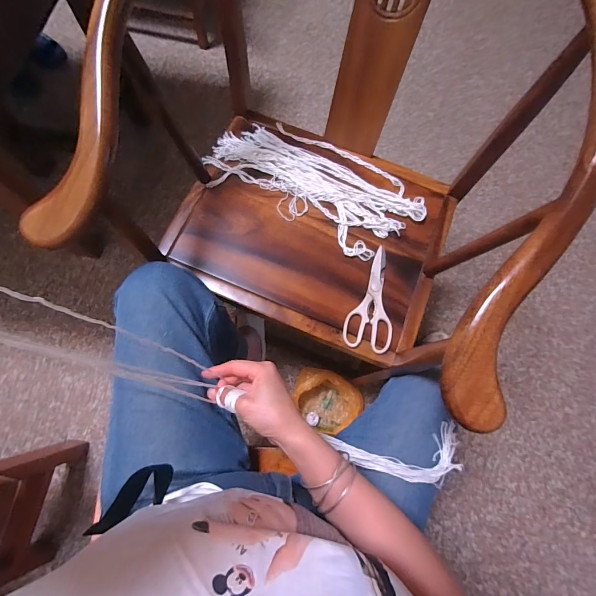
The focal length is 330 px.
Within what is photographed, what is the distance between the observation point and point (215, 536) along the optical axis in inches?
8.37

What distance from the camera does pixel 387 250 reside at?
0.653 meters

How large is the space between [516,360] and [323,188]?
33.26 inches

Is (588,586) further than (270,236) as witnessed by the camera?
Yes

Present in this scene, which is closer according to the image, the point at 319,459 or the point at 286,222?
the point at 319,459

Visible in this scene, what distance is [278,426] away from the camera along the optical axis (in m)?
0.356

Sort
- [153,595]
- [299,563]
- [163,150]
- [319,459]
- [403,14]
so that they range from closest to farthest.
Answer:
[153,595] → [299,563] → [319,459] → [403,14] → [163,150]

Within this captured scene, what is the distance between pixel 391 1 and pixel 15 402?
4.451ft

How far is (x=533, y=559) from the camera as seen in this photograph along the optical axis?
34.92 inches

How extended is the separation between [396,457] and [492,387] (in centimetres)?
18.7

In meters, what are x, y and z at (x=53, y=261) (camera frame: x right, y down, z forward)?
(-0.819, -0.124, 1.119)

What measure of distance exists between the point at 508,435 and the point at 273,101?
4.703ft

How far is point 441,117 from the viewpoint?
1355 millimetres

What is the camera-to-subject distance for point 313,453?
0.351 meters

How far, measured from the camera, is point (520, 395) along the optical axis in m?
1.009

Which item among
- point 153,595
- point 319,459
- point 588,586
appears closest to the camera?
point 153,595

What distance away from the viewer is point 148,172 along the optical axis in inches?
46.58

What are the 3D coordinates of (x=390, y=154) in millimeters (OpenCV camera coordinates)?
(353, -548, 1276)

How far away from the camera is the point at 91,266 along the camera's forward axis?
3.662 ft

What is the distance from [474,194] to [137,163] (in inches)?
46.88

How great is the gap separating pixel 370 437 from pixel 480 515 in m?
0.678

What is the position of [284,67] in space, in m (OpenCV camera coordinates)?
(-0.056, -0.964, 1.392)

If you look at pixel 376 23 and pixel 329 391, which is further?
pixel 329 391
